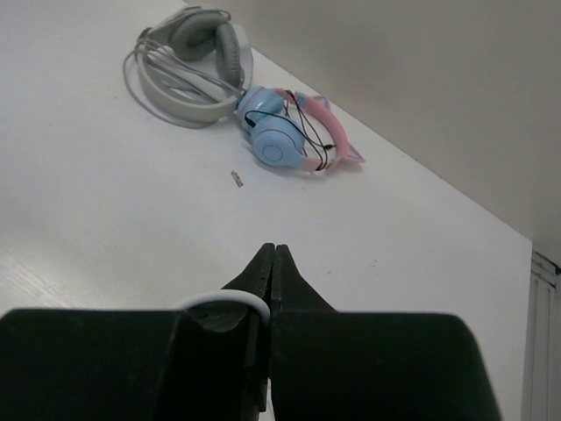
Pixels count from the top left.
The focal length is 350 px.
[request] Distance of point (478, 203) from the lens?
[a] 1258 millimetres
[b] 718 millimetres
[reply] b
[request] Next: point (493, 171) or point (152, 124), which is closer to the camera?
[a] point (493, 171)
[b] point (152, 124)
[reply] b
[request] How distant is point (525, 64) from point (493, 171)?
[a] 104 millimetres
[b] 205 millimetres
[c] 288 millimetres
[d] 146 millimetres
[reply] b
[request] the depth at point (525, 64)?
[a] 517 millimetres
[b] 963 millimetres
[reply] a
